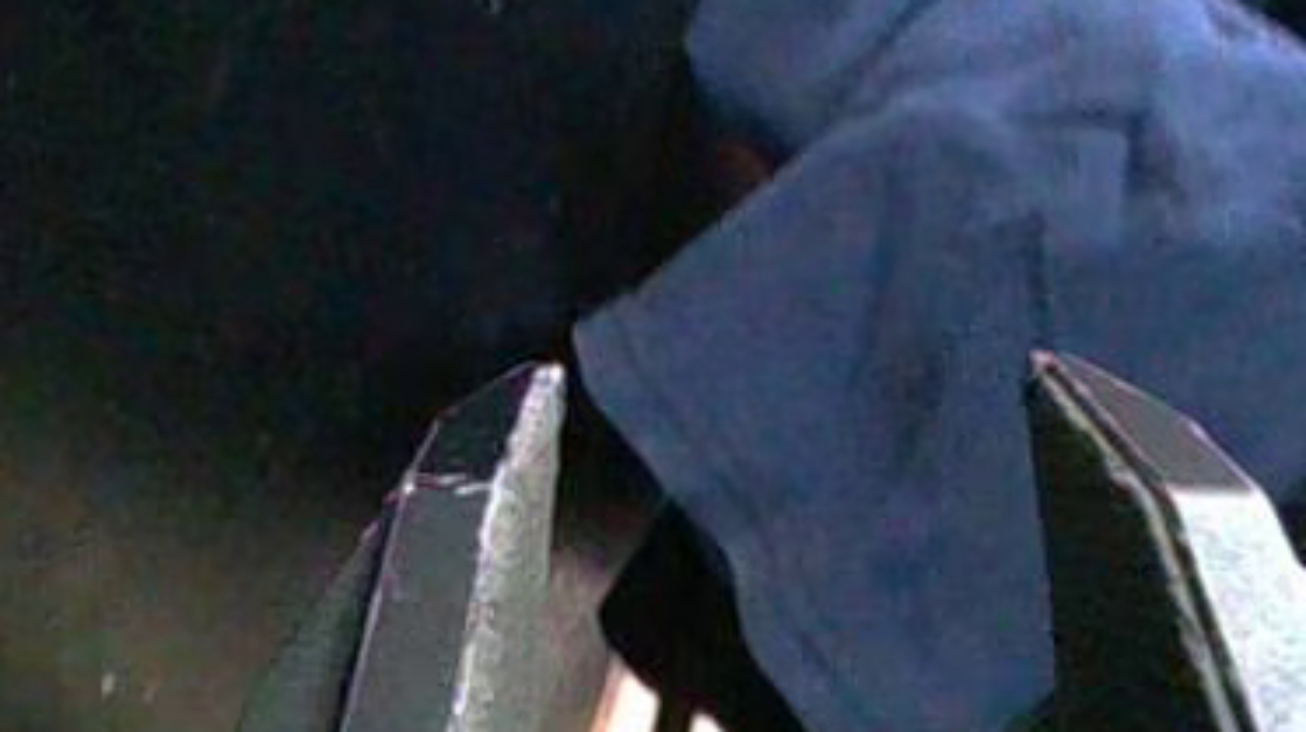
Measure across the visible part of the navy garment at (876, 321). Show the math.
Actual span ~ 16.1 cm
Edges: (674, 499), (1237, 5)
Span in pixels = sqrt((1237 - 674)**2 + (499 - 5)**2) = 749 px
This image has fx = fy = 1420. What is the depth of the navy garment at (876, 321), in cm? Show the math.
Depth = focal length * actual span / span in pixels = 1420 * 16.1 / 749 = 30.5 cm
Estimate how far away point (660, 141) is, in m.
0.383
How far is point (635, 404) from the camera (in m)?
0.313
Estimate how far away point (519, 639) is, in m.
0.089
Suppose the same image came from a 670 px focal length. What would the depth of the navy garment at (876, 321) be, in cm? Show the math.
Depth = focal length * actual span / span in pixels = 670 * 16.1 / 749 = 14.4 cm
